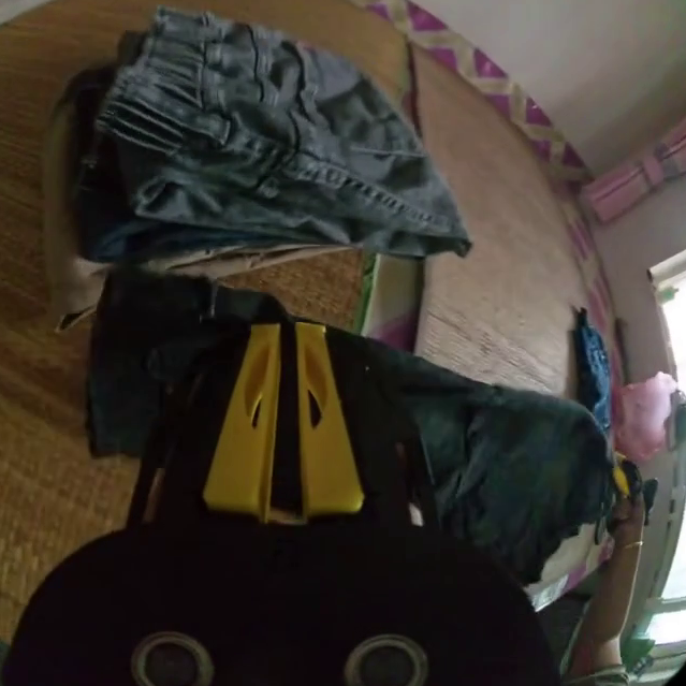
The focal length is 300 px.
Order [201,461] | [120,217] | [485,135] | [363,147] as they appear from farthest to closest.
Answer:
1. [485,135]
2. [363,147]
3. [120,217]
4. [201,461]

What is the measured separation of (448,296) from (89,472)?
1.605ft

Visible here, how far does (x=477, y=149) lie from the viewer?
2.439 ft

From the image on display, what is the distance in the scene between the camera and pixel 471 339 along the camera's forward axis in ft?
1.525

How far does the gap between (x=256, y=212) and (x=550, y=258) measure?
0.936 meters

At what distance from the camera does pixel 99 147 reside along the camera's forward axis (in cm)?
14.0

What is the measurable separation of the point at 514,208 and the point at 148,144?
2.963 feet

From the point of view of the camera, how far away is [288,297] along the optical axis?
0.300m

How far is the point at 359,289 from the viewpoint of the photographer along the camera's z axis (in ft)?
1.141

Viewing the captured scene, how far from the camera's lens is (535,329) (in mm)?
615

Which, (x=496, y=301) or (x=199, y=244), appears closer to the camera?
(x=199, y=244)

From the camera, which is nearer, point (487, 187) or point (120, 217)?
point (120, 217)

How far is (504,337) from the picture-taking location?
0.526m

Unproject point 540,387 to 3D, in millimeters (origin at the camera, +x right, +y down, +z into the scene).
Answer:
(422, 96, 577)

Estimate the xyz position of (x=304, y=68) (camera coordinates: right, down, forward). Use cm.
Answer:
(-2.7, -27.8, 22.9)

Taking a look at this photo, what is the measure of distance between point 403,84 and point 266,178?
0.766 m

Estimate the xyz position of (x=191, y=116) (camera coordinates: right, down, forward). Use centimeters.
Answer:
(-8.2, -13.1, 12.9)

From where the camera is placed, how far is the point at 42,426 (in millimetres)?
160

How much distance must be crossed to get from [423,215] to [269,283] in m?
0.172

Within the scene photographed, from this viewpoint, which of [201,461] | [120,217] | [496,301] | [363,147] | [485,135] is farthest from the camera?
[485,135]

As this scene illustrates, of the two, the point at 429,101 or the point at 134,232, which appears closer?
the point at 134,232

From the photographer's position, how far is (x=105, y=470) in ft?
0.597

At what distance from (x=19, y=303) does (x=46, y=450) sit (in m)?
0.133
